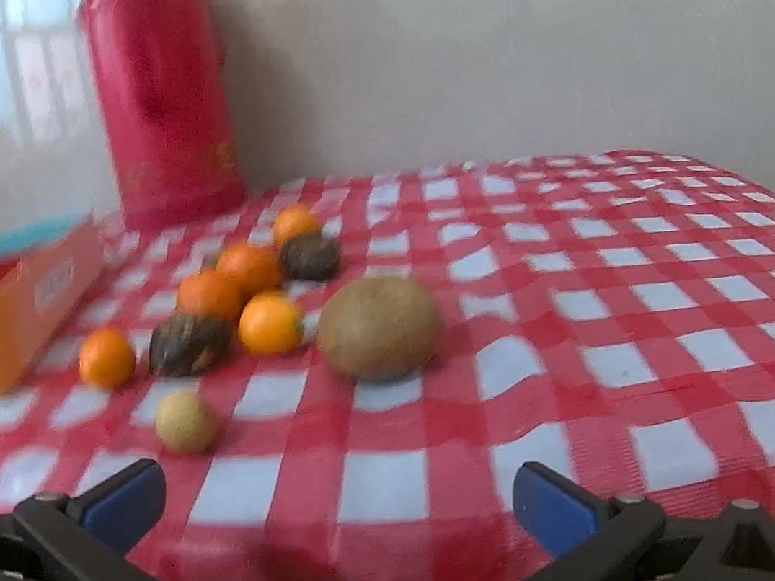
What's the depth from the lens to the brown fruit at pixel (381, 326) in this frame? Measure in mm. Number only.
226

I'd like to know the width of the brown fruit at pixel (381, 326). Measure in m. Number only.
0.056

